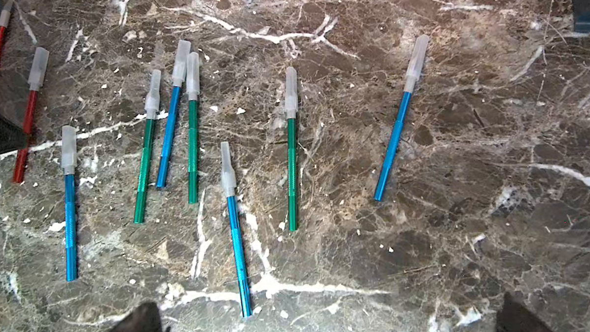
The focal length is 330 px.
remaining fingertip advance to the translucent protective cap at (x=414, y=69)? 22.9 centimetres
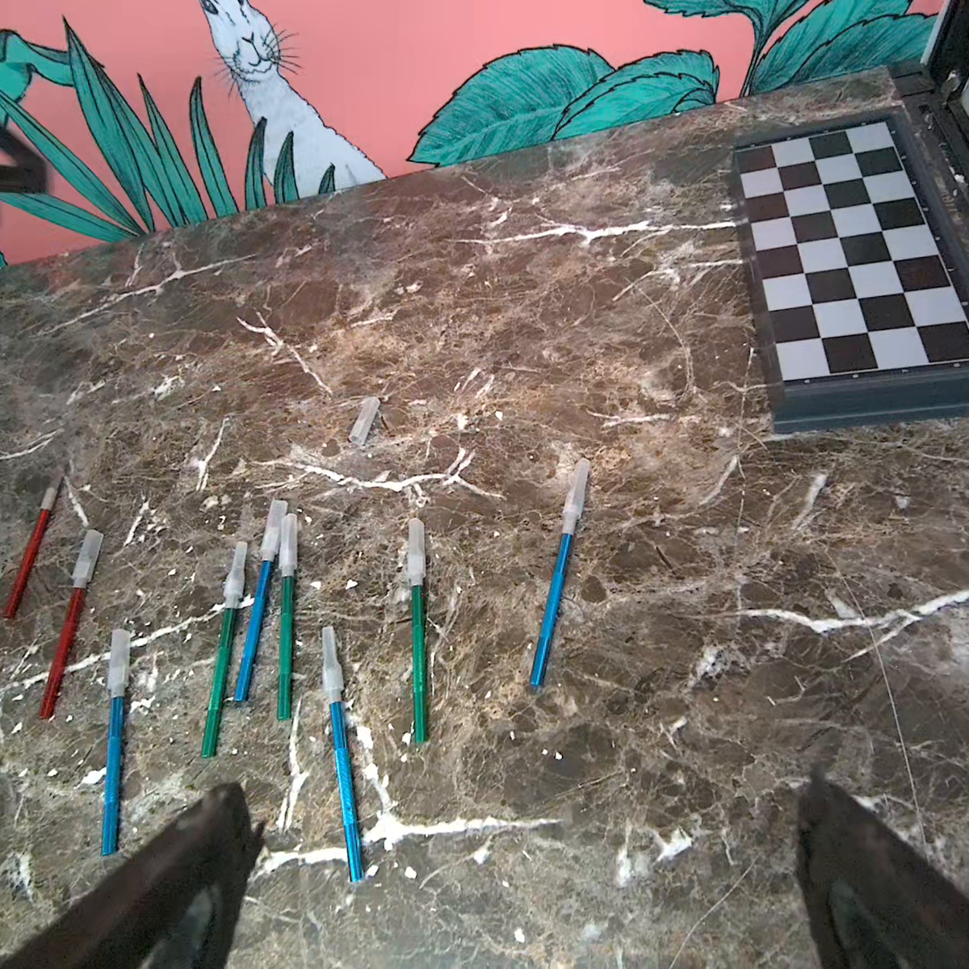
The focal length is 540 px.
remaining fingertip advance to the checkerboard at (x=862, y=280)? 32.6 centimetres
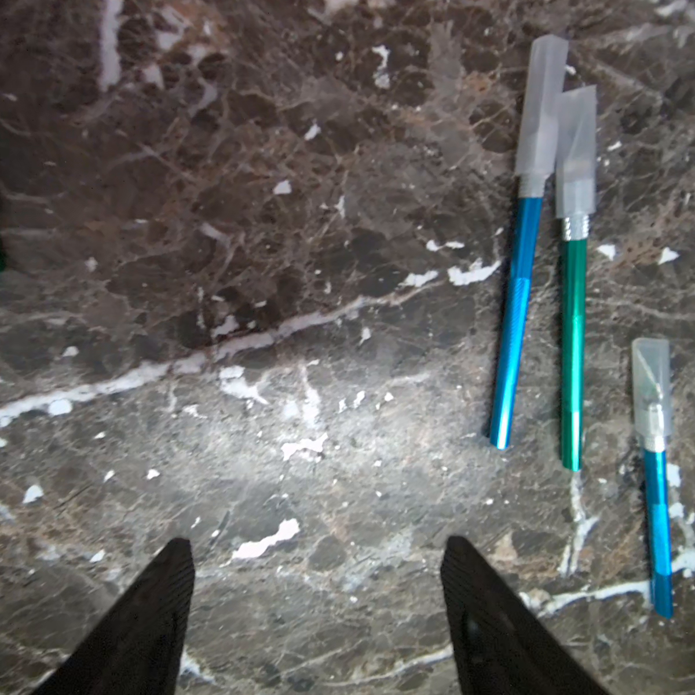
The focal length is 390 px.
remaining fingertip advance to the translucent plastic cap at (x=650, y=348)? 7.9 centimetres
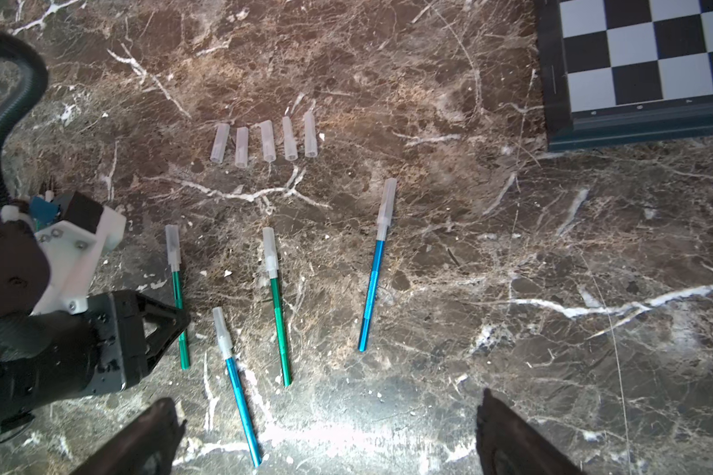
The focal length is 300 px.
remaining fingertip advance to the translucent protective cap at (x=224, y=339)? 15.9 centimetres
